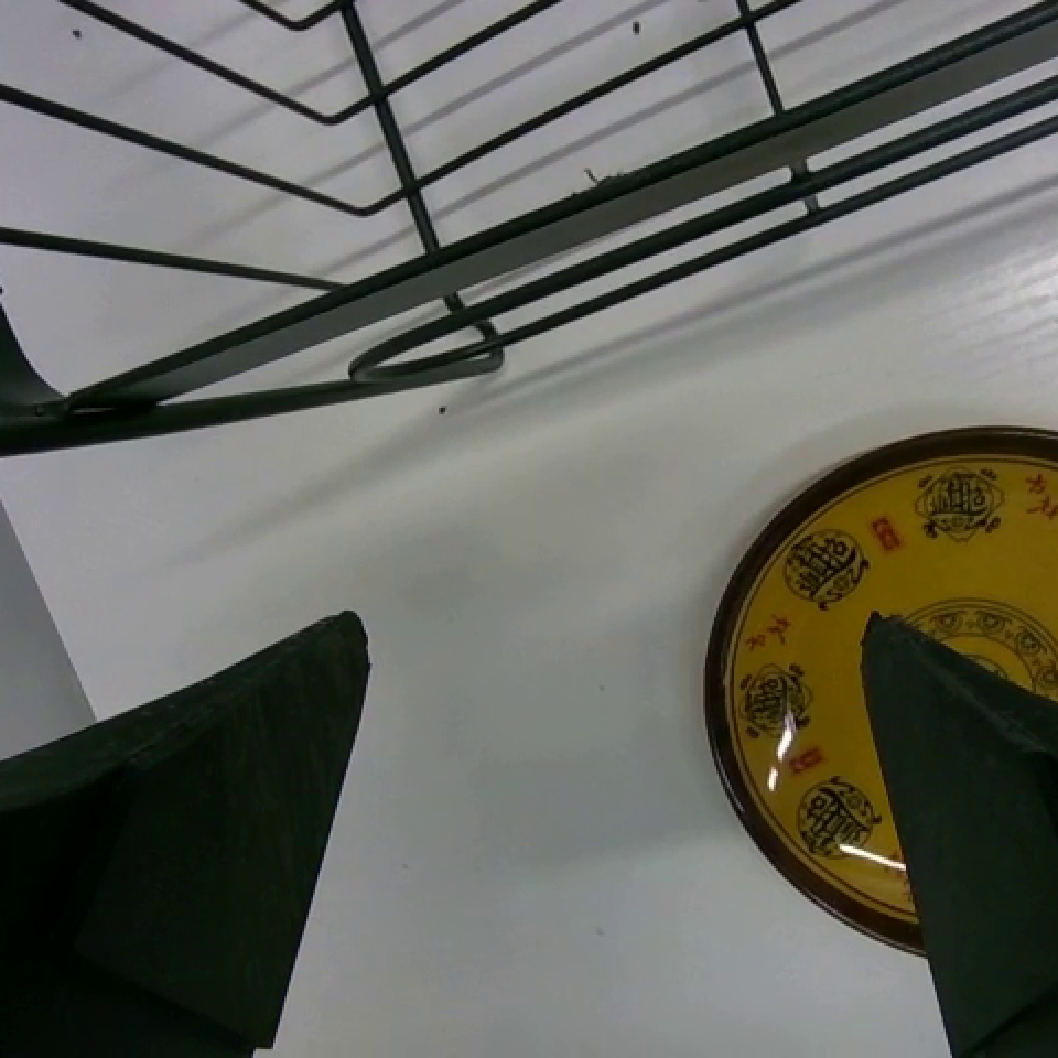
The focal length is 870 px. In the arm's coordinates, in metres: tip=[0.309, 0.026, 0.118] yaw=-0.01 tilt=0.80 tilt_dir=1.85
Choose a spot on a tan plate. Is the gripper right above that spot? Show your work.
Tan plate: pixel (1045, 552)
Where the gripper would land: (732, 551)
Error right in the image ≈ 0.085 m
Error up in the image ≈ 0.003 m
Image right, in the arm's axes = (cos(yaw), sin(yaw)) = (cos(-0.01), sin(-0.01)) = (1.000, -0.010)
Image up, in the arm's axes = (-sin(yaw), cos(yaw)) = (0.010, 1.000)
Move = error right · image right + error up · image up = 0.085 · (1.000, -0.010) + 0.003 · (0.010, 1.000) = (0.085, 0.002) m
Target = tip + move = (0.309, 0.026) + (0.085, 0.002) = (0.394, 0.028) m
Length of the move = √(0.085² + 0.002²) = 0.085 m
Lined up (within 0.02 m)? 0.085 ≥ 0.02, so no
